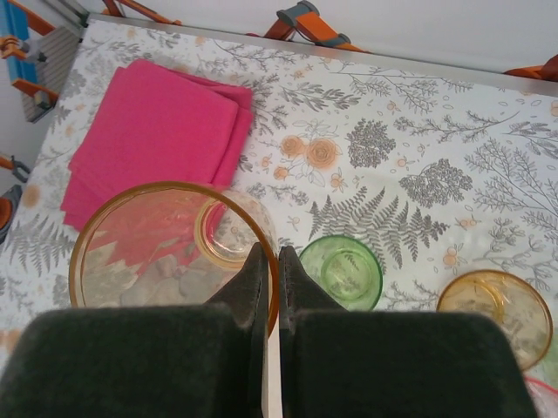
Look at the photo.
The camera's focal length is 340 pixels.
Tell me the distance from the viewpoint to the spot at pixel 240,84. Report lengths in mm.

487

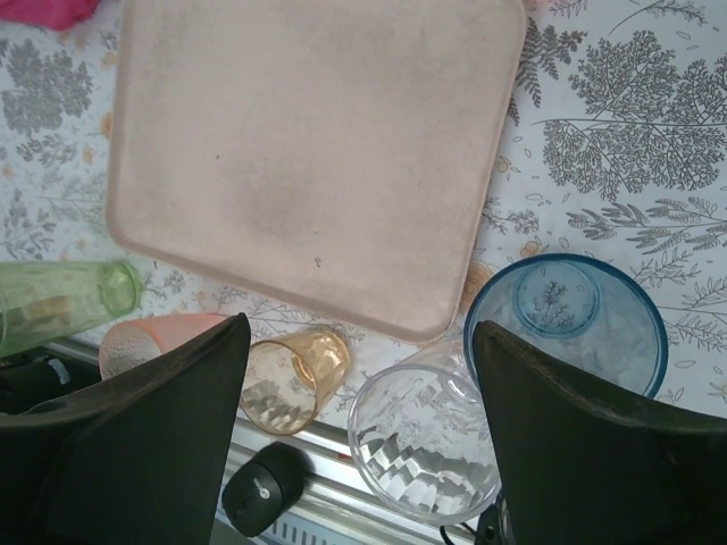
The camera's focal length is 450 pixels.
Tell me the distance from the viewpoint to the spot at pixel 274,122. Report lengths in mm.

390

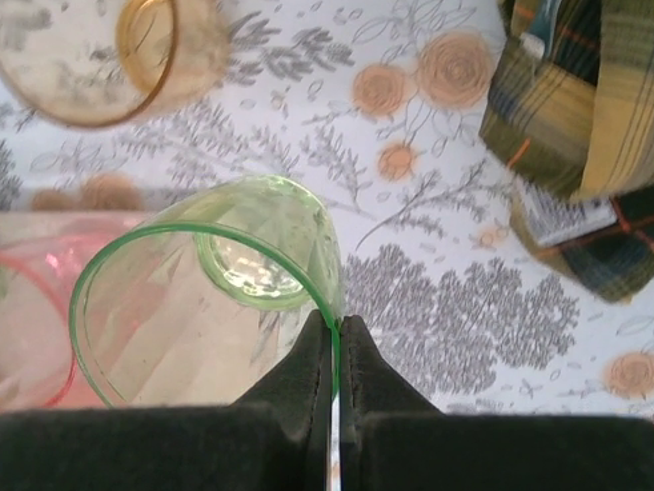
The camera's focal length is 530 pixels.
Tell me the distance from the viewpoint to the spot at pixel 445,244. Report lengths in mm.

297

